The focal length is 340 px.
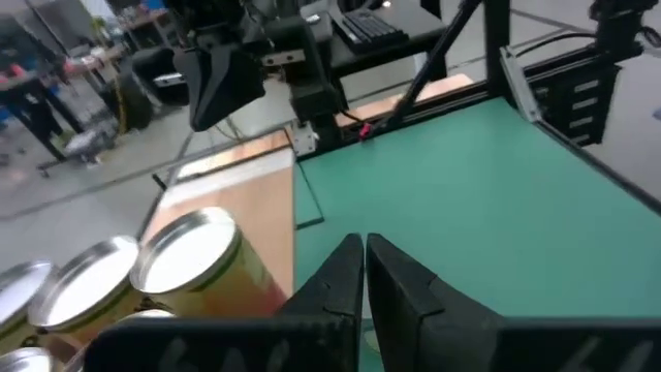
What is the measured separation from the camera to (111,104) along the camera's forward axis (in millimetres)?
3952

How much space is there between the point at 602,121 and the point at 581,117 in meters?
0.054

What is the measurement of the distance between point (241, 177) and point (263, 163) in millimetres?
36

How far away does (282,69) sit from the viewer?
0.322m

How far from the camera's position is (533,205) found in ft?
1.490

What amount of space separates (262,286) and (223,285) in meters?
0.032

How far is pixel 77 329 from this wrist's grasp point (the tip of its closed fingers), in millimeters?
179

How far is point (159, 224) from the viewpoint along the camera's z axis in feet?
1.375

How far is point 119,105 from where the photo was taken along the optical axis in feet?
12.817

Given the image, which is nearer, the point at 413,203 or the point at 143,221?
the point at 413,203

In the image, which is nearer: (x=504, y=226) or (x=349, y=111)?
(x=504, y=226)

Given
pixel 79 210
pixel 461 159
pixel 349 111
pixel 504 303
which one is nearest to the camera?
pixel 504 303

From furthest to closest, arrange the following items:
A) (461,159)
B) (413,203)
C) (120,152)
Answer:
(120,152)
(461,159)
(413,203)

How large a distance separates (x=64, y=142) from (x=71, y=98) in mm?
511

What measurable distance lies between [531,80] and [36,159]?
17.727ft

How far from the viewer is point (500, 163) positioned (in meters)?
0.536

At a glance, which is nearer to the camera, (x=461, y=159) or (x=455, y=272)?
(x=455, y=272)

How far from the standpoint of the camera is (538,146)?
53.9 cm

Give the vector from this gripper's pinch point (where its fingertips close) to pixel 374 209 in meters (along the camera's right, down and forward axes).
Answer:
(0.056, 0.014, 0.434)

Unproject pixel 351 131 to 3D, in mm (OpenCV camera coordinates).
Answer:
(40, -125, 733)

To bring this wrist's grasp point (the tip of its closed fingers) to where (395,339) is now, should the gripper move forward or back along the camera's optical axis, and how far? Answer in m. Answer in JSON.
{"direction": "back", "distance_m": 0.038}

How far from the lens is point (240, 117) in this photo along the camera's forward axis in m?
3.097

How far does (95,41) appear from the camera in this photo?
4.291 meters

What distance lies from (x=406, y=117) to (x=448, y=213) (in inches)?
11.39

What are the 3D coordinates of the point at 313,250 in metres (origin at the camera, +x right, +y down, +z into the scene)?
(-0.031, 0.094, 0.512)

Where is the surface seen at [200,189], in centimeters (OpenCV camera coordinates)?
(-18.1, 0.1, 45.5)

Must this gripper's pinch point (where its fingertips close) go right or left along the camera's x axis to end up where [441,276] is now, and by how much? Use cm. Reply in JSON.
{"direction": "right", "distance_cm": 12.4}
